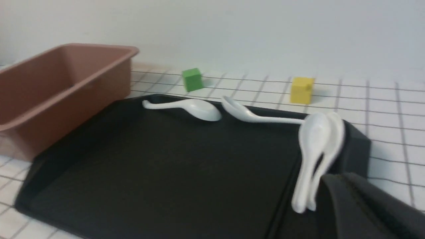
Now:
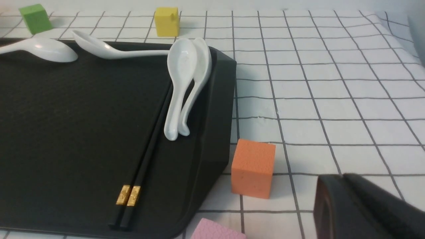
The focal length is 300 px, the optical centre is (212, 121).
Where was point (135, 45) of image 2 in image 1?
[271, 111]
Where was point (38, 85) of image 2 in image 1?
[190, 138]
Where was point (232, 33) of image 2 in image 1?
[367, 104]
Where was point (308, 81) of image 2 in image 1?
out of view
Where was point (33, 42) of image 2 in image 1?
[189, 102]
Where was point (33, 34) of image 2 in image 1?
[188, 91]
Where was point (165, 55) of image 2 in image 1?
[297, 124]
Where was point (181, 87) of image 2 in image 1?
[311, 158]
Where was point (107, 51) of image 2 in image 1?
[246, 115]
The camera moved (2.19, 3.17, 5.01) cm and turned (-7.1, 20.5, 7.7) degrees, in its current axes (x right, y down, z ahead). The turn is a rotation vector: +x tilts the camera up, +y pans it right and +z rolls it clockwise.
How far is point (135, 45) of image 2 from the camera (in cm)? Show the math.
In image 1: (271, 111)
Lens distortion: small
Corrected for the turn = (271, 111) rotated by (7.1, -20.5, -7.7) degrees = (158, 73)
Disparity in y = 73 - 45 = 28 px
Pixels from centre = 73 - 121 = -48 px
Depth = (focal length × move down - pixels from centre × move ahead) / disparity = (300 × 3.17 - (-48) × 5.01) / 28 = (951 - (-240.48)) / 28 = 1191.48 / 28 = 42.6 cm
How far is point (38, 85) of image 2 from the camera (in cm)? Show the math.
In image 1: (190, 138)
Lens distortion: small
Corrected for the turn = (190, 138) rotated by (7.1, -20.5, -7.7) degrees = (74, 111)
Disparity in x = 74 - 38 = 36 px
Pixels from centre = 74 - 212 = -138 px
Depth = (focal length × move right - pixels from centre × move ahead) / disparity = (300 × 2.19 - (-138) × 5.01) / 36 = (657 - (-691.38)) / 36 = 1348.38 / 36 = 37.5 cm
